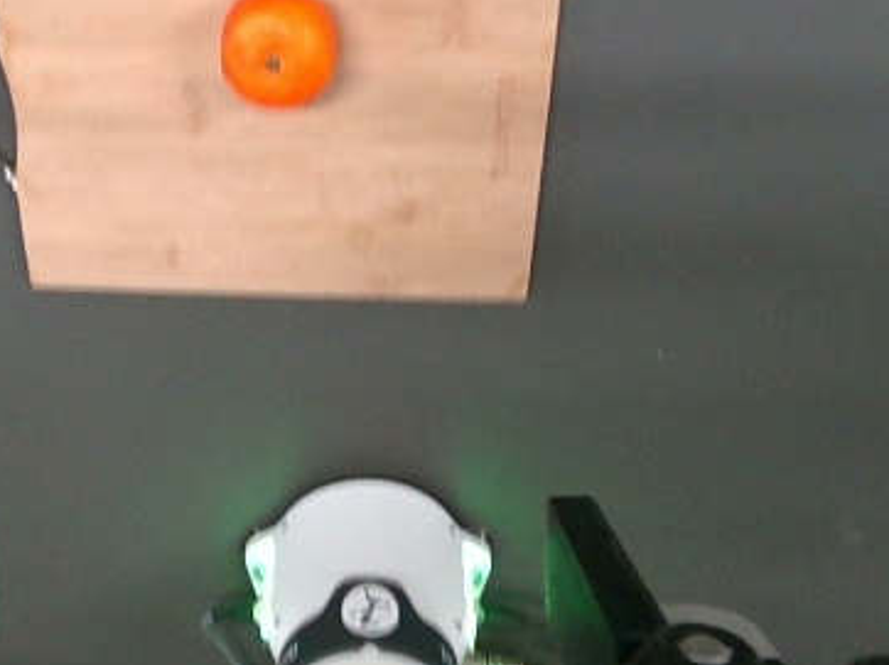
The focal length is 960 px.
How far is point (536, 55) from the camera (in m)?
0.557
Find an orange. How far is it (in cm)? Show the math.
Position in the image: (278, 38)
Edges: (222, 45), (337, 45)
Apparent size = 337 - 222 = 115 px
Real size ≈ 6.2 cm
Depth = focal length × real size / apparent size = 960 × 6.2 / 115 = 51.8 cm
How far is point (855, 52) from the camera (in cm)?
56.5
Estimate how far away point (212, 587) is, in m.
0.748
